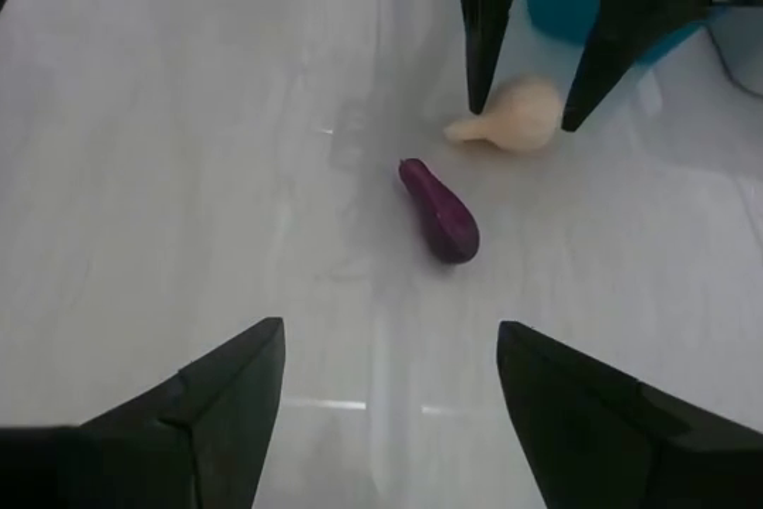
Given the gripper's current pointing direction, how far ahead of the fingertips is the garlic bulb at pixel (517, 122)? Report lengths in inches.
6.6 in

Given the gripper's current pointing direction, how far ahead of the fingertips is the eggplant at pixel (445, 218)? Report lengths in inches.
4.7 in

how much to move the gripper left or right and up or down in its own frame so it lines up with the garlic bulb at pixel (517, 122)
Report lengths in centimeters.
8.1 cm right and 3.7 cm up

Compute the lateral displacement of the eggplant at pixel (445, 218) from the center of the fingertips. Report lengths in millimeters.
35 mm right

